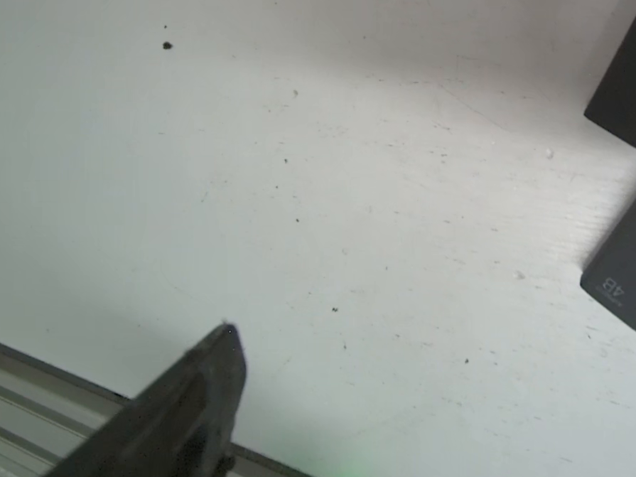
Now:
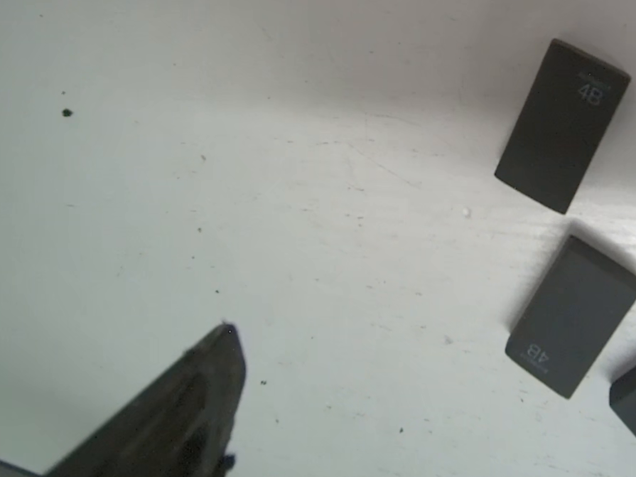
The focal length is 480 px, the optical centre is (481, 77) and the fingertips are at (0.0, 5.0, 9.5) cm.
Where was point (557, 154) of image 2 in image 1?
out of view
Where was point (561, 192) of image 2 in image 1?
out of view
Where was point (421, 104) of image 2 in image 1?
[513, 49]
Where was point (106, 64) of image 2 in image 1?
[207, 3]
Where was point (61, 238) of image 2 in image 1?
[148, 166]
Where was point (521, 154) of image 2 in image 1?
[612, 96]
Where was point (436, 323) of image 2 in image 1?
[510, 258]
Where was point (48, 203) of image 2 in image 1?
[138, 133]
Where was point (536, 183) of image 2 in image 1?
[624, 126]
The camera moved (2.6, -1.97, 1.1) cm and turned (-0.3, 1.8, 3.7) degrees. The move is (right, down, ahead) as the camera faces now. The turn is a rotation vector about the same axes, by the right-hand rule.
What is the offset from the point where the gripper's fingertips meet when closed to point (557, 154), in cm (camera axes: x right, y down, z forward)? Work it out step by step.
Match in image 1: out of view, so can't triangulate
Estimated depth ≈ 14.4 cm
Right of the camera = (x − centre x) × depth / focal length = (557 − 481) × 14.4 / 480 = 2.3 cm
Down from the camera = (y − centre y) × depth / focal length = (154 − 77) × 14.4 / 480 = 2.3 cm
Offset = (right, down, depth) − fingertips = (2.3, 2.3, 14.4) − (0.0, 5.0, 9.5) = (2.3, -2.7, 4.9) cm
Would closing now pinch that exact spot? no
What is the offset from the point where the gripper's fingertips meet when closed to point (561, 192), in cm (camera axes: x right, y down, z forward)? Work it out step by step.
Match in image 1: out of view, so can't triangulate
Estimated depth ≈ 14.5 cm
Right of the camera ≈ 2.4 cm
Down from the camera ≈ 3.2 cm
Offset = (right, down, depth) − fingertips = (2.4, 3.2, 14.5) − (0.0, 5.0, 9.5) = (2.4, -1.8, 5.0) cm
Would closing now pinch that exact spot? no
